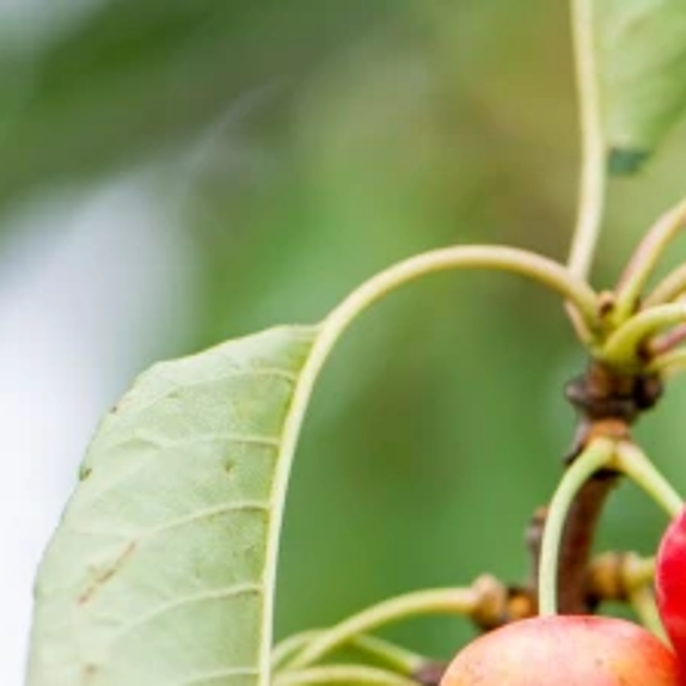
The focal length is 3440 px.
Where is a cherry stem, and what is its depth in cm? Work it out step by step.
Position in the image: (372, 623)
Opposite edges: (274, 659), (476, 589)
Apparent size = sqrt((476 - 274)**2 + (659 - 589)**2) = 214 px
Physical size ~ 1.8 cm
Distance from the camera = focal length * physical size / apparent size = 3440 * 1.8 / 214 = 28.9 cm
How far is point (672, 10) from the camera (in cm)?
32.8
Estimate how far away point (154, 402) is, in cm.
24.5
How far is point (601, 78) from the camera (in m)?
0.328
